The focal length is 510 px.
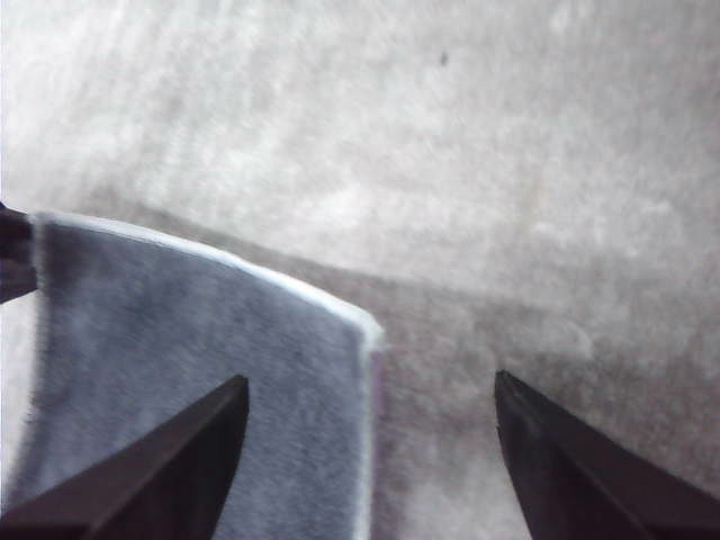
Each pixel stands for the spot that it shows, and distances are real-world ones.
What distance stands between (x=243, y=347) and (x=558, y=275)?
0.392 feet

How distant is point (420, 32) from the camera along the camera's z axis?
17.9 centimetres

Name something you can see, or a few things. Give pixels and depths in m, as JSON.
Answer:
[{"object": "cloth", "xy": [190, 336], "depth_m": 0.215}]

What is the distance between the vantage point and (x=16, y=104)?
18.26 inches

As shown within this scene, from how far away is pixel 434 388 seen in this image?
0.144m

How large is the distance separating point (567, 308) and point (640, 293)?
17 mm

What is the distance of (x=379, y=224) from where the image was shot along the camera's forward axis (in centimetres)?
17.0

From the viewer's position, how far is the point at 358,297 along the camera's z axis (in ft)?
0.551

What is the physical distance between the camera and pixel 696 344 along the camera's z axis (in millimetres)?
109

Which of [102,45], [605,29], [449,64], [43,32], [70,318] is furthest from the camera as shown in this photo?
[43,32]

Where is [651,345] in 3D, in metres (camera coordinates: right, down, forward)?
(0.063, 0.017, 0.114)

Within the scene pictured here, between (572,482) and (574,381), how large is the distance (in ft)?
0.132

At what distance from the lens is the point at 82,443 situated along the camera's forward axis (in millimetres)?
248

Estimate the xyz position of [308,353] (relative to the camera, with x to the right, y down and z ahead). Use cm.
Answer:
(-2.1, 2.9, 17.4)

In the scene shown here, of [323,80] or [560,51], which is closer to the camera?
[560,51]

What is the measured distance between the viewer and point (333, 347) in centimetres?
16.8

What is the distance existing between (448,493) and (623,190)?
89 millimetres

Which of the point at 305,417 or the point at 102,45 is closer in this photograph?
the point at 305,417
